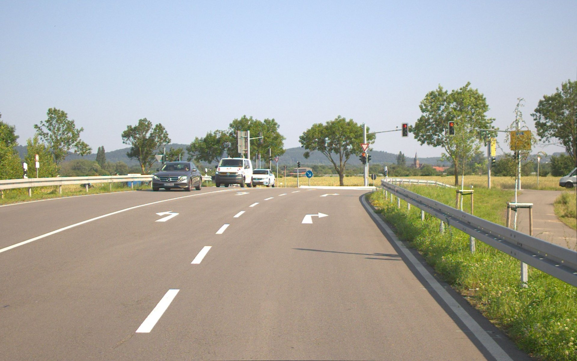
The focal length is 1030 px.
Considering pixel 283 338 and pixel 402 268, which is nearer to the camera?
pixel 283 338

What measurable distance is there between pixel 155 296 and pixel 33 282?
1.89 m

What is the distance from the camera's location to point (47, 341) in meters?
8.57

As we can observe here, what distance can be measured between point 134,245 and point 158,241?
0.76 m

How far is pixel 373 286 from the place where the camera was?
12815 millimetres

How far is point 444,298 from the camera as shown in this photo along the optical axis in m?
11.6

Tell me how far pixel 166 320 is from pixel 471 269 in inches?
190

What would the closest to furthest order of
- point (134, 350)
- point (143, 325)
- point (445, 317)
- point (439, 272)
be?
point (134, 350) → point (143, 325) → point (445, 317) → point (439, 272)

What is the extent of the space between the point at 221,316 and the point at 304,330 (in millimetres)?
1045

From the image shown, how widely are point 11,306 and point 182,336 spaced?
255 cm

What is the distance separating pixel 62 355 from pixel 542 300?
502 centimetres

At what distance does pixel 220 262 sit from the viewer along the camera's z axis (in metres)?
15.4

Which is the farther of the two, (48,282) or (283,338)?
(48,282)

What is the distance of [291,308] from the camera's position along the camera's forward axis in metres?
10.6

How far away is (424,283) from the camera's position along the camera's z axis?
43.1 ft

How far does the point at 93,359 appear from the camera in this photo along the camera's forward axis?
7.89 m

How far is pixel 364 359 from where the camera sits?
8054 millimetres

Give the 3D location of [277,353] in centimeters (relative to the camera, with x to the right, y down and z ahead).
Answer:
(-7, 141, 826)

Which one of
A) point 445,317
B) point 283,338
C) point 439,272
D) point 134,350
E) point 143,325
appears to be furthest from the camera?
point 439,272

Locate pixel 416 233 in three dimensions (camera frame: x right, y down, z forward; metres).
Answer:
(2.52, 1.08, 19.91)

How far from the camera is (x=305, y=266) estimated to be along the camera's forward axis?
14915 mm

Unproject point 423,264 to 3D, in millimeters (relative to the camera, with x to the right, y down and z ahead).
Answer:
(2046, 1306, 15389)

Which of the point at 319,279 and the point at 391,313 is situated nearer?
the point at 391,313
